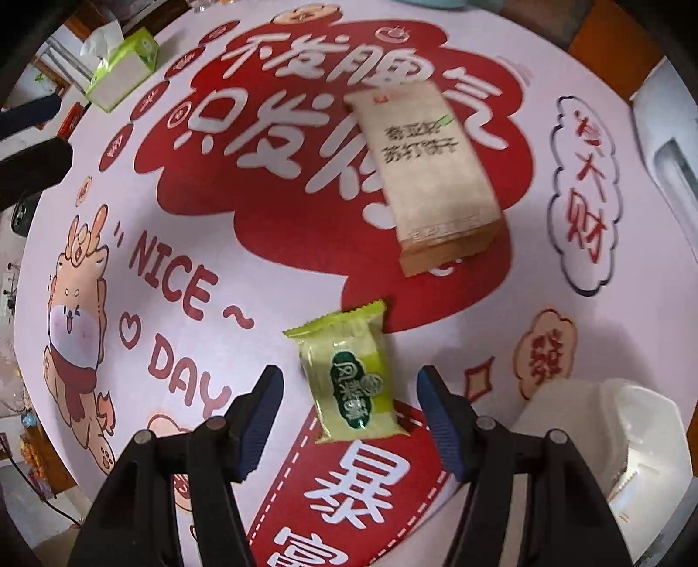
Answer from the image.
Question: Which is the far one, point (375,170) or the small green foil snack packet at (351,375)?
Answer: My answer is point (375,170).

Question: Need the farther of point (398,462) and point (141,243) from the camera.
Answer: Looks like point (141,243).

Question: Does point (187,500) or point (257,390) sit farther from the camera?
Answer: Probably point (187,500).

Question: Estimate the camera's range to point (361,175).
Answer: I'd say 14.4 centimetres.

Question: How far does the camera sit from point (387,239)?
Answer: About 14.0 centimetres from the camera.

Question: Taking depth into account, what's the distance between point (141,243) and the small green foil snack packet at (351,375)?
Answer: The distance is about 18.1 centimetres.

